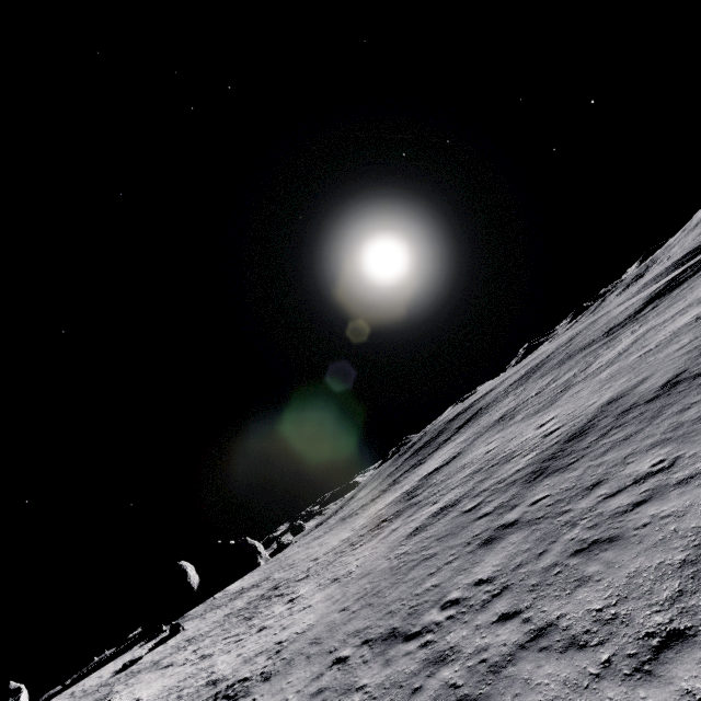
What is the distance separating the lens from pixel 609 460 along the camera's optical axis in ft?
34.9

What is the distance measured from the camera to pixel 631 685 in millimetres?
4434

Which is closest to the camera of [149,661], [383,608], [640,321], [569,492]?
[569,492]

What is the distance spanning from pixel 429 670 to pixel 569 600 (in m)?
3.25

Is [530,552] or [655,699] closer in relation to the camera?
[655,699]

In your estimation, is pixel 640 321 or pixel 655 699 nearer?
pixel 655 699

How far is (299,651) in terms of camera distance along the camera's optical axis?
1312 cm

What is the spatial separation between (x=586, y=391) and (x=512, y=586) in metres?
16.3

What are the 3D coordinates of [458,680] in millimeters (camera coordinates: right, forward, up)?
(2003, 6508, -6132)

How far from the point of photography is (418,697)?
6812 millimetres

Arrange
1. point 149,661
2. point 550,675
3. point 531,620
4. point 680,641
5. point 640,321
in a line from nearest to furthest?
1. point 680,641
2. point 550,675
3. point 531,620
4. point 640,321
5. point 149,661

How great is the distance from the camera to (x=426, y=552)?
1442 cm

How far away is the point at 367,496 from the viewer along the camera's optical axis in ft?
201

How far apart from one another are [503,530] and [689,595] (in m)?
6.67

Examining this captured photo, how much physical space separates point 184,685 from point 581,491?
71.8 feet

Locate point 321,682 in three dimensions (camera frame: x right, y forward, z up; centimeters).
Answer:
(-81, 978, -928)

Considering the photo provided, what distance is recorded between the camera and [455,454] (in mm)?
36719

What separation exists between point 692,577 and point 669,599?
1.63 feet

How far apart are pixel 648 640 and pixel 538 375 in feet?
143

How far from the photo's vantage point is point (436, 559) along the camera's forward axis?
42.5 ft

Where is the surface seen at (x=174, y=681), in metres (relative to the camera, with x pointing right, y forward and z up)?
(-10.08, 20.09, -18.99)

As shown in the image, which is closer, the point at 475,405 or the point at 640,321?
the point at 640,321

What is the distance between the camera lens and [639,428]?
11250 mm
